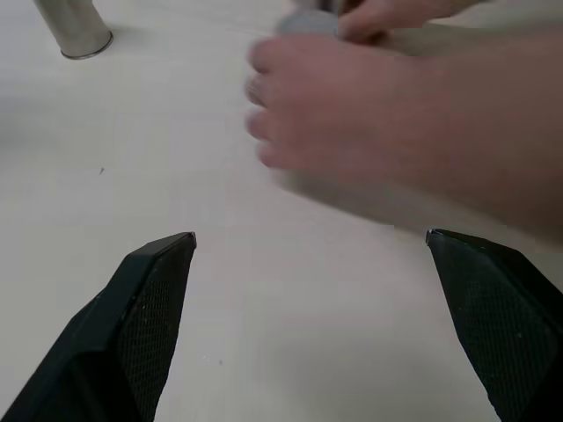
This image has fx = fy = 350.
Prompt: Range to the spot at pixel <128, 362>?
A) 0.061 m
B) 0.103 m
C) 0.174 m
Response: A

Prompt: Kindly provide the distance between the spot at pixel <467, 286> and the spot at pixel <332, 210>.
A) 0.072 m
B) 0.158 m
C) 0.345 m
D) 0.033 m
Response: B

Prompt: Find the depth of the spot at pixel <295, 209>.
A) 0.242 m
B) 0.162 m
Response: A

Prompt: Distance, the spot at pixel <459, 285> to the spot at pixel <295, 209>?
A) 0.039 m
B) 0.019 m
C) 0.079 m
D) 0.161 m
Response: D

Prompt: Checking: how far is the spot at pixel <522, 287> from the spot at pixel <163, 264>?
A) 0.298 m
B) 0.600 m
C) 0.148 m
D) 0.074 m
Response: D

